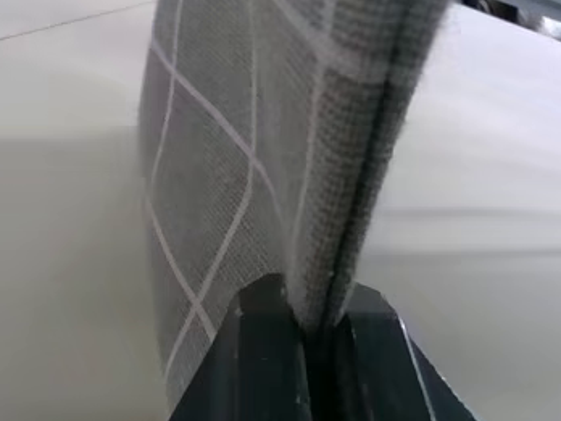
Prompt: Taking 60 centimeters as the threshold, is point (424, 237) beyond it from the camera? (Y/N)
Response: N

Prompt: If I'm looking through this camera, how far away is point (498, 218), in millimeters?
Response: Around 288 millimeters

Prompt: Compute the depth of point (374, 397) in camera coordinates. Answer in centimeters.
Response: Around 6.4 centimeters

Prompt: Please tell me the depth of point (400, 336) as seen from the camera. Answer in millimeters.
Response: Around 71 millimeters

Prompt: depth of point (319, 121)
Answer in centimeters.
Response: Around 6.7 centimeters

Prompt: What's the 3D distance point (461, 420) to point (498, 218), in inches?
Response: Around 9.3 inches

